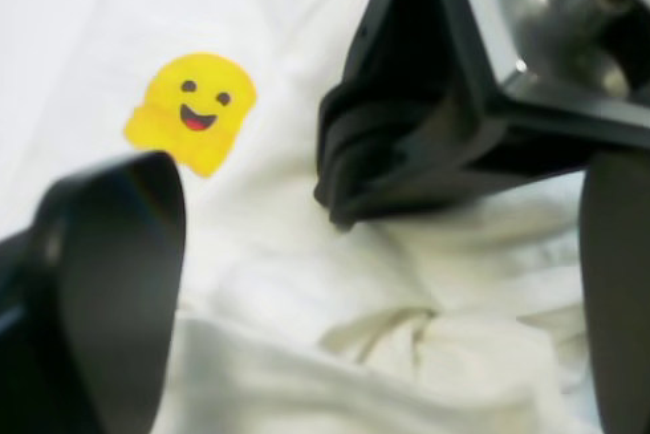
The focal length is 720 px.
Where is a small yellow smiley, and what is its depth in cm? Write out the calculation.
Location: (191, 113)
Edge pixels: (149, 86), (238, 132)
Size in the image = sqrt((238 - 149)^2 + (132 - 86)^2) = 100 px
Real size: about 2.9 cm
Distance from the camera = focal length * real size / size in the image = 720 * 2.9 / 100 = 20.9 cm
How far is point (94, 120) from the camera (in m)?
0.199
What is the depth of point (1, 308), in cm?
7.5
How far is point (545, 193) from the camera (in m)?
0.185
